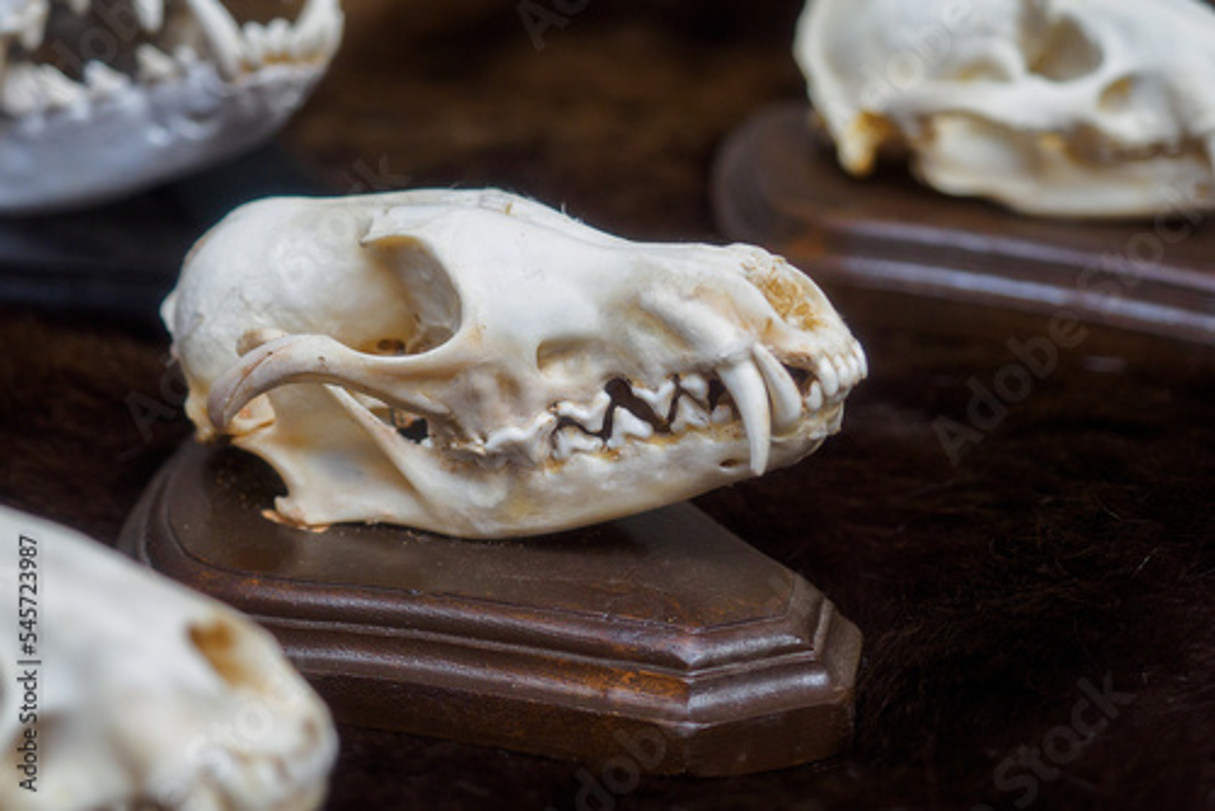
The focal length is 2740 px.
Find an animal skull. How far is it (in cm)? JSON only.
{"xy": [499, 363], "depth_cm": 45.9}
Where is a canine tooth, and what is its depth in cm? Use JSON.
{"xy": [752, 409], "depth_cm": 44.8}
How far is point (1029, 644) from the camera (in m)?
0.464
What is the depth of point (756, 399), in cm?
44.8
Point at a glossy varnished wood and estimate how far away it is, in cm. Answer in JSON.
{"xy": [523, 627], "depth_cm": 45.7}
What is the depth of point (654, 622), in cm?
45.5
